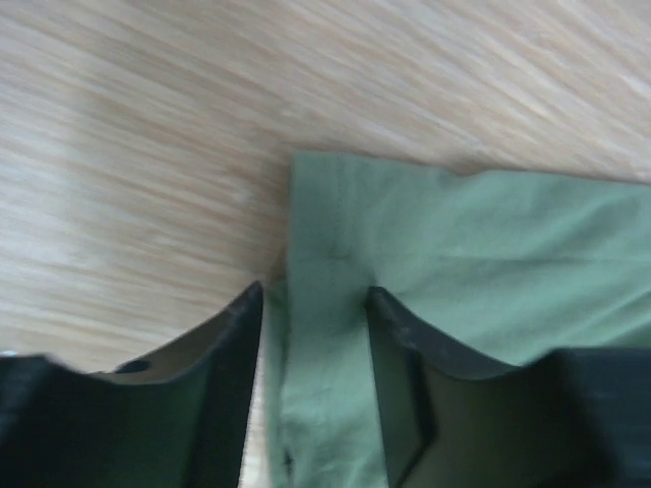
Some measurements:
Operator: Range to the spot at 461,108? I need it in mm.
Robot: 152
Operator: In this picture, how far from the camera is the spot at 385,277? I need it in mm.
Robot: 159
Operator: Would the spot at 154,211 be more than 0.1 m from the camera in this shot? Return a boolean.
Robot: True
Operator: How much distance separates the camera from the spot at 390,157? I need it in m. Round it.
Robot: 0.15
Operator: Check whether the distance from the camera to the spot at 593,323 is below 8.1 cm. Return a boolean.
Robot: False
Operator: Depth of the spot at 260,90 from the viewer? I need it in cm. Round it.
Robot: 13
